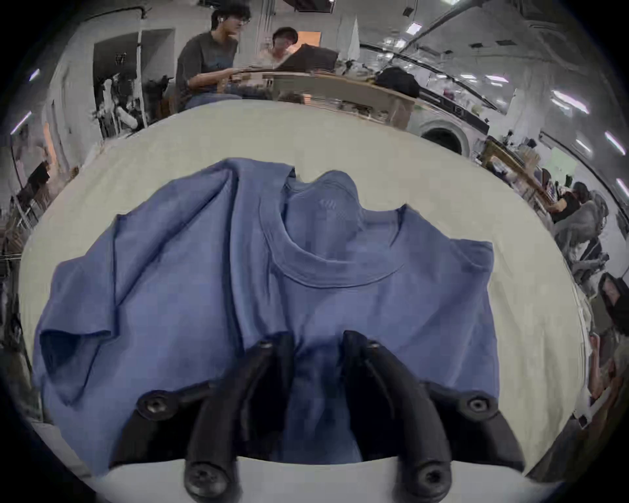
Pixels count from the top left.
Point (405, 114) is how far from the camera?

87.1 cm.

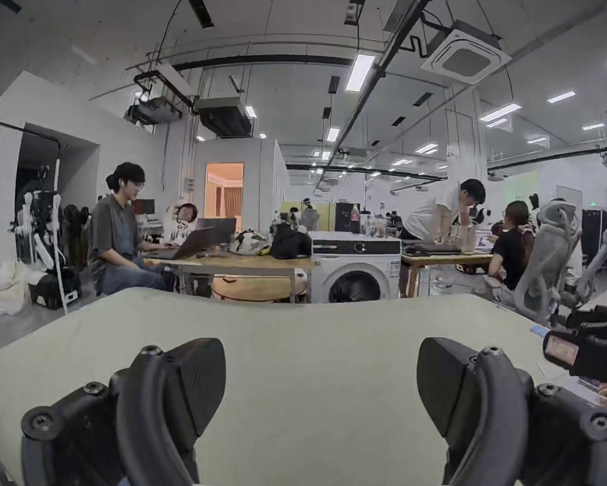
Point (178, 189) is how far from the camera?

539.6 cm.

